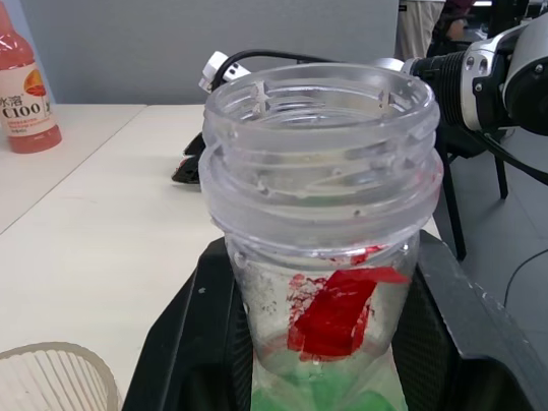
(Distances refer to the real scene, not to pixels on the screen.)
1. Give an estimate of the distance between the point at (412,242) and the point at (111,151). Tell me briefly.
About 20.0 inches, straight-line.
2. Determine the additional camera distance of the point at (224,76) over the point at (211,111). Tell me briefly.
That's about 11.4 inches.
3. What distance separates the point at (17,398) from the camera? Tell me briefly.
It's about 6.0 inches away.
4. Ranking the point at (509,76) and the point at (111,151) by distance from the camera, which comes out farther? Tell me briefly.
It would be the point at (111,151).
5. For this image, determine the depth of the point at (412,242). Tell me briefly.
About 2.6 inches from the camera.
